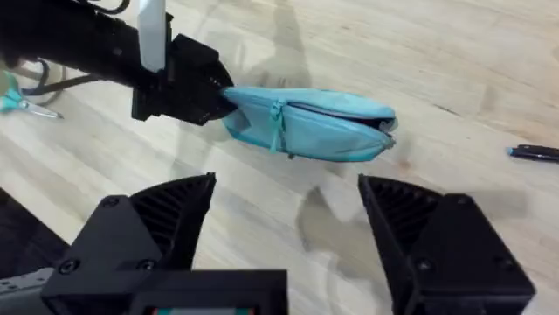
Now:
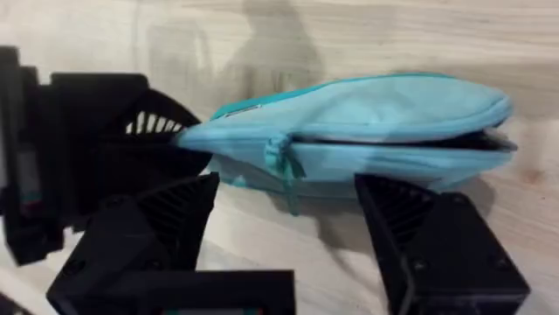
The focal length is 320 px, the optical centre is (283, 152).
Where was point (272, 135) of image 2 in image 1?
[277, 97]
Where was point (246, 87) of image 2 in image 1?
[261, 83]
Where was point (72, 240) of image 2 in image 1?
[94, 159]
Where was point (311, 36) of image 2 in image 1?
[308, 64]
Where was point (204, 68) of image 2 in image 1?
[238, 65]
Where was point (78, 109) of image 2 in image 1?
[187, 54]
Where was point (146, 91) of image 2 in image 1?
[215, 61]
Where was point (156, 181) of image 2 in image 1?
[212, 102]
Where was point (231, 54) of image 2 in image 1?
[258, 61]
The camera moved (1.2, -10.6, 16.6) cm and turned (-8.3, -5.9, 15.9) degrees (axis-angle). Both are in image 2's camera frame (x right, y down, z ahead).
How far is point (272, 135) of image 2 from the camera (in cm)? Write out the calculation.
Same point in image 1: (277, 97)
Lens distortion: small
With the camera's turn undone = (277, 97) rotated by (8.3, 5.9, -15.9) degrees = (288, 48)
Parallax in y = 48 - 135 = -87 px
Pixels from centre = 48 - 152 = -104 px
Depth = (focal length * move down - pixels from centre * move ahead) / parallax = (320 * (-10.6) - (-104) * 16.6) / (-87) = (-3392 - (-1726.4)) / (-87) = -1665.6 / (-87) = 19.1 cm
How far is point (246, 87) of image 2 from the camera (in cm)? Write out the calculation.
Same point in image 1: (261, 83)
Lens distortion: small
With the camera's turn undone = (261, 83) rotated by (8.3, 5.9, -15.9) degrees = (268, 38)
Parallax in y = 38 - 87 = -49 px
Pixels from centre = 38 - 152 = -114 px
Depth = (focal length * move down - pixels from centre * move ahead) / parallax = (320 * (-10.6) - (-114) * 16.6) / (-49) = (-3392 - (-1892.4)) / (-49) = -1499.6 / (-49) = 30.6 cm
